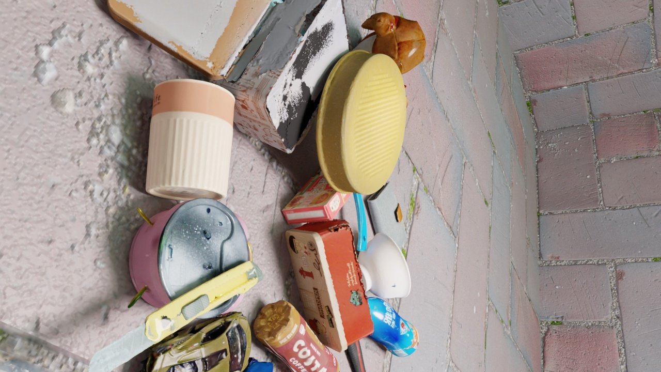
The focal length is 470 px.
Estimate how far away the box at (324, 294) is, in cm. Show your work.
Edges: (314, 222), (345, 349)
True size ≈ 18.3 cm
Size in pixels = √((345 − 314)² + (349 − 222)²) = 131 px
Distance from the camera = focal length × true size ÷ size in pixels = 470 × 18.3 ÷ 131 = 65.7 cm
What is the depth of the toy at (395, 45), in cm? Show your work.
Edges: (361, 25), (426, 45)
True size ≈ 12.6 cm
Size in pixels = √((426 − 361)² + (45 − 25)²) = 68 px
Distance from the camera = focal length × true size ÷ size in pixels = 470 × 12.6 ÷ 68 = 87.1 cm
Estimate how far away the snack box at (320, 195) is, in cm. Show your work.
Edges: (326, 179), (288, 223)
True size ≈ 8.7 cm
Size in pixels = √((326 − 288)² + (223 − 179)²) = 58 px
Distance from the camera = focal length × true size ÷ size in pixels = 470 × 8.7 ÷ 58 = 70.5 cm
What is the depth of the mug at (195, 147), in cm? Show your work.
Edges: (190, 79), (190, 200)
True size ≈ 12.7 cm
Size in pixels = 200 − 79 = 121 px
Distance from the camera = focal length × true size ÷ size in pixels = 470 × 12.7 ÷ 121 = 49.3 cm
